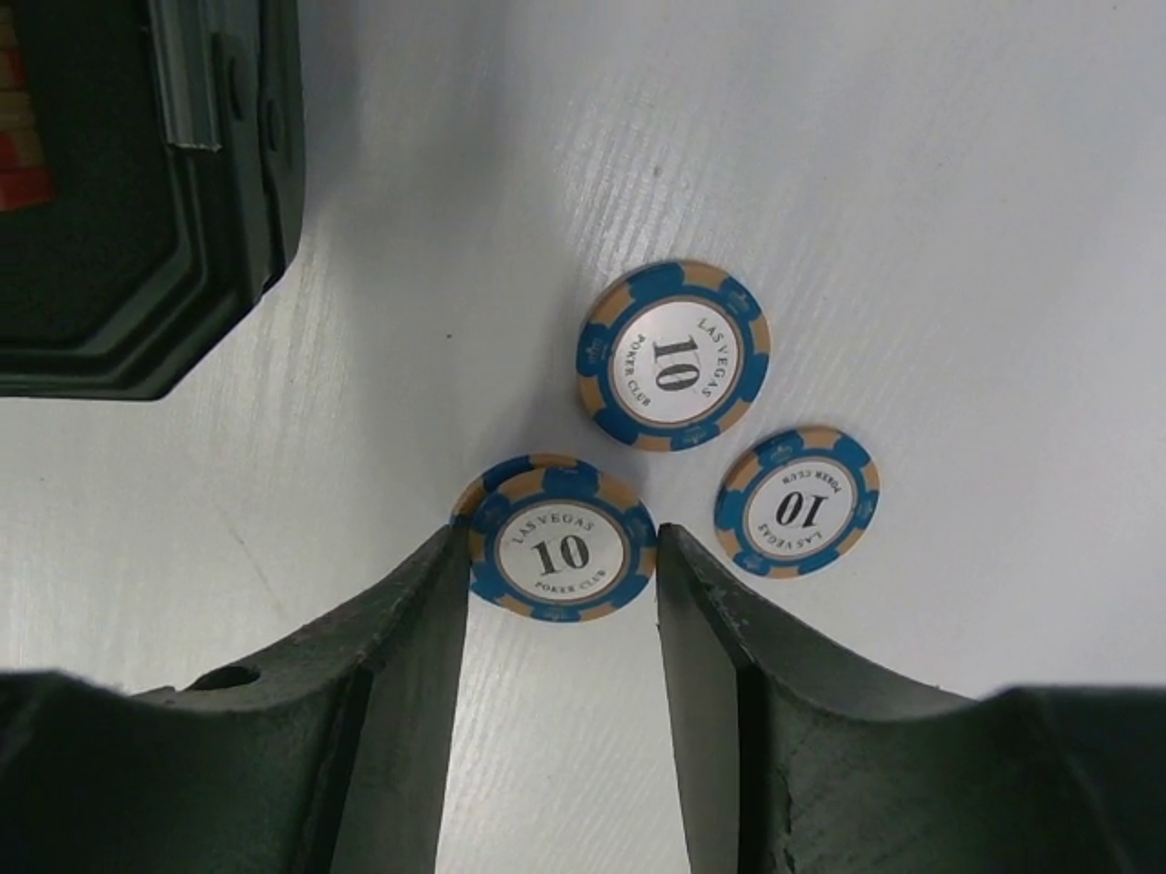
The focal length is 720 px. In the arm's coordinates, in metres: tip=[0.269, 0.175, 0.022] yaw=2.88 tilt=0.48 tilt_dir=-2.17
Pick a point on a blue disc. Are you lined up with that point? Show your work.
Blue disc: pixel (560, 538)
Spot straight below the gripper: (565, 539)
Error right in the picture ≈ -0.001 m
Error up in the picture ≈ 0.002 m
Picture right, in the arm's axes = (cos(yaw), sin(yaw)) = (cos(2.88), sin(2.88)) = (-0.966, 0.259)
Picture up, in the arm's axes = (-sin(yaw), cos(yaw)) = (-0.259, -0.966)
Move = error right × picture right + error up × picture up = -0.001 × (-0.966, 0.259) + 0.002 × (-0.259, -0.966) = (0.000, -0.002) m
Target = tip + move = (0.269, 0.175) + (0.000, -0.002) = (0.269, 0.173) m
Distance to move = √(0.000² + (-0.002)²) = 0.002 m
Lined up (within 0.02 m)? 0.002 < 0.02, so yes
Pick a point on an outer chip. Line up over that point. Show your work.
Outer chip: pixel (675, 341)
Spot straight below the gripper: (565, 539)
Error right in the picture ≈ 0.022 m
Error up in the picture ≈ 0.040 m
Picture right, in the arm's axes = (cos(yaw), sin(yaw)) = (cos(2.88), sin(2.88)) = (-0.966, 0.259)
Picture up, in the arm's axes = (-sin(yaw), cos(yaw)) = (-0.259, -0.966)
Move = error right × picture right + error up × picture up = 0.022 × (-0.966, 0.259) + 0.040 × (-0.259, -0.966) = (-0.032, -0.033) m
Target = tip + move = (0.269, 0.175) + (-0.032, -0.033) = (0.237, 0.142) m
Distance to move = √((-0.032)² + (-0.033)²) = 0.046 m
Lined up already (within 0.02 m)? 0.046 ≥ 0.02, so no
